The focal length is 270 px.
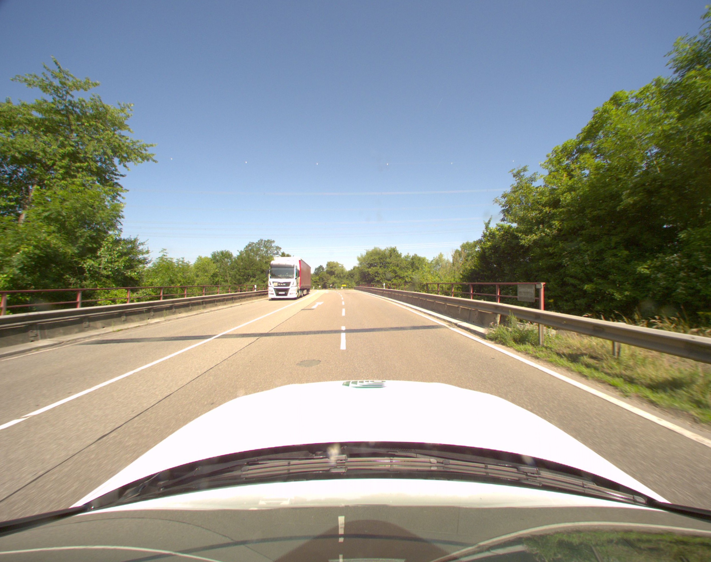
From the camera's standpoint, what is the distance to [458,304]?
31.9 feet

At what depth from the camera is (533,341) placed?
6.06 meters

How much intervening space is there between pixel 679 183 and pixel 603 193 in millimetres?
1654

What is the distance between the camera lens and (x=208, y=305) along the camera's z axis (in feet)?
50.7

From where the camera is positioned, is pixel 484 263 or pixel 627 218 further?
pixel 484 263

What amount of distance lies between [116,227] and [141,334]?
8.52m

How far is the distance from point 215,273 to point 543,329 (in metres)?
69.2

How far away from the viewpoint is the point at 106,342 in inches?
280

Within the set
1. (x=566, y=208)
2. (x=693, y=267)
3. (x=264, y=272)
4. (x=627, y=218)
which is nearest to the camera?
(x=693, y=267)

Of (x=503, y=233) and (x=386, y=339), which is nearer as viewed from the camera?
(x=386, y=339)

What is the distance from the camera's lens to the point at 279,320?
10662 millimetres

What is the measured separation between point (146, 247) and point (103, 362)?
13.9 metres

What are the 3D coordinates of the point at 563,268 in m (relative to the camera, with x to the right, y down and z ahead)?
(6.66, -0.36, 8.71)

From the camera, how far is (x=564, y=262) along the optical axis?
854 centimetres

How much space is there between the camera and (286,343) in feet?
22.0

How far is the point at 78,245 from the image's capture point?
12278 millimetres

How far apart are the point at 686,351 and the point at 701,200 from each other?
543cm

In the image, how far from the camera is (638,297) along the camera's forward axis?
678 centimetres

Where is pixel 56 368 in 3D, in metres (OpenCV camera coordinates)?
(-5.64, 1.64, 4.94)

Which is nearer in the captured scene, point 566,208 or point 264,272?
point 566,208

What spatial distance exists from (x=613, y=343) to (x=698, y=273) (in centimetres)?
367

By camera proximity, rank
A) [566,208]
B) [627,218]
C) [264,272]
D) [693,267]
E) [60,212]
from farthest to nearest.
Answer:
[264,272] → [60,212] → [566,208] → [627,218] → [693,267]

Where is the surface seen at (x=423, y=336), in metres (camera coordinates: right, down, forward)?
(1.68, 1.51, 7.14)
